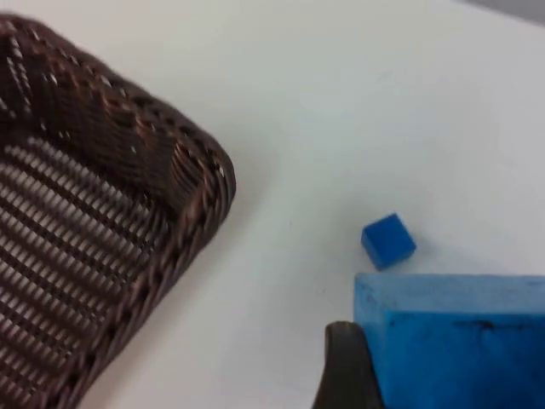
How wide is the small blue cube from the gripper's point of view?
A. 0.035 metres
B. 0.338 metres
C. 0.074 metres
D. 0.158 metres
A
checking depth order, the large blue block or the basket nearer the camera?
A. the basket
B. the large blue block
B
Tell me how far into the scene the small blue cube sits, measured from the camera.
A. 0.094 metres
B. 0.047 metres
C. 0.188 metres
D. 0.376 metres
D
